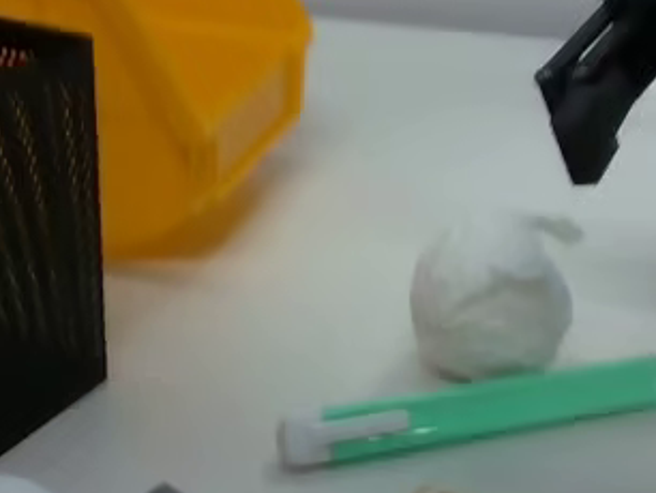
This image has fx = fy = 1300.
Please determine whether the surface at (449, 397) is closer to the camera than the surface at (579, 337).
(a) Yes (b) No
a
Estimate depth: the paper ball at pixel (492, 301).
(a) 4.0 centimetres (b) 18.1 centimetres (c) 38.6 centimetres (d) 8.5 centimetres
c
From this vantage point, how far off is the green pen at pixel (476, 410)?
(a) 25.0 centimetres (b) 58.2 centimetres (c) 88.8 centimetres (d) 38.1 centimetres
d
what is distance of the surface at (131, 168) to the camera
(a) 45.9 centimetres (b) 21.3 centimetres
a
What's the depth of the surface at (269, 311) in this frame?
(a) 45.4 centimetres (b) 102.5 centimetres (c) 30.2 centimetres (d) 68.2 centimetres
a
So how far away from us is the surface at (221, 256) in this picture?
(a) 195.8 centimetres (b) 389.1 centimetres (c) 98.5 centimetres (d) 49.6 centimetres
d
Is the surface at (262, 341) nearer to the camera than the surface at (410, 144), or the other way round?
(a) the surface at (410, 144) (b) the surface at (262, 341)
b
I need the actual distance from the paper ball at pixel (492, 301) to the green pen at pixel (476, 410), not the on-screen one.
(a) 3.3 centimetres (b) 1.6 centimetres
a
